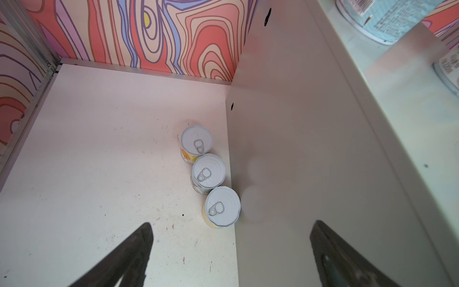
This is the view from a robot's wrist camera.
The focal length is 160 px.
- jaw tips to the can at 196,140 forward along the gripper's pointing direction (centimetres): 27.8
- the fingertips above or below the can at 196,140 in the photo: below
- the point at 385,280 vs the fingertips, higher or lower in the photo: lower
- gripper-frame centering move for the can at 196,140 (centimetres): left 7.6, down 8.2
